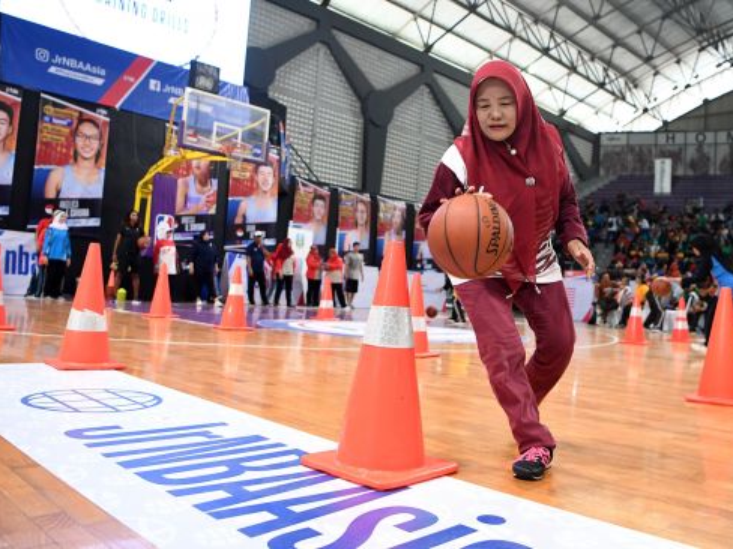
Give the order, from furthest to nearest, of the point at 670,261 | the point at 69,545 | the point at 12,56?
the point at 670,261
the point at 12,56
the point at 69,545

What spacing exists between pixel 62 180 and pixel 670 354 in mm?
11180

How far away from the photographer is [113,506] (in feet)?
5.41

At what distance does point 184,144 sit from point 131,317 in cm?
555

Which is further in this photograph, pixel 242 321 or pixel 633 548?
pixel 242 321

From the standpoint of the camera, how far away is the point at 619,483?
2065 millimetres

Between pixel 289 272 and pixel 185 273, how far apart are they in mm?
2306

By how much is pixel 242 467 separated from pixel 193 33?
14.4 m

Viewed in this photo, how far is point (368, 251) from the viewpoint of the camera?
19.0 metres

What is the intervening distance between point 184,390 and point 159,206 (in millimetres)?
11274

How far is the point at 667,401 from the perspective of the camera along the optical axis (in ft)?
13.0

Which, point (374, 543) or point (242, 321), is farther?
point (242, 321)

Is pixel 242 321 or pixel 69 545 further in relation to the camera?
pixel 242 321

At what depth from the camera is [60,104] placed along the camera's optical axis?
12703 mm

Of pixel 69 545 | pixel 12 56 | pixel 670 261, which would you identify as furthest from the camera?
pixel 670 261

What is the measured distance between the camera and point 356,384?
2138mm

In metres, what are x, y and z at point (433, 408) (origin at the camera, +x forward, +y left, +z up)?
(3.34, -0.35, -0.70)

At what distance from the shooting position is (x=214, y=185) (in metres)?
14.6

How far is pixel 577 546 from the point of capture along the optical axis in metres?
1.48

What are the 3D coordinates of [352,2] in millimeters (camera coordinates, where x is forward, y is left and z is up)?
(20359, 434, 8637)

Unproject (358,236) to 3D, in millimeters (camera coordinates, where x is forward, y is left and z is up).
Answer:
(18588, 223, 1109)

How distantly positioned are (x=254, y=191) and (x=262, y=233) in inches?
52.2

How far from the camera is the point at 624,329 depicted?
47.6 feet
